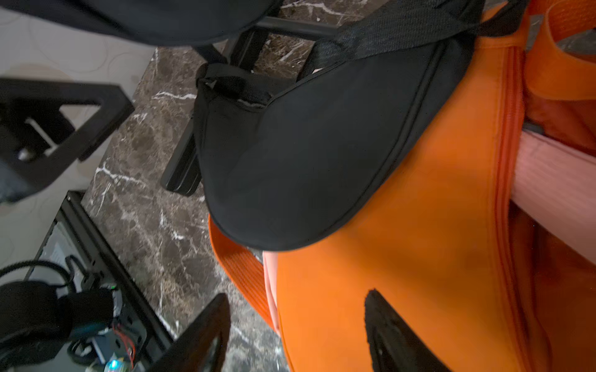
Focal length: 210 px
(1) State whether the strap located at [243, 267] appears left or right of the gripper.
Solution: left
(2) By how much should the gripper move forward to bring its tips level with the strap located at [243, 267]? No need to be exact. Don't use digits.
Solution: thirteen centimetres
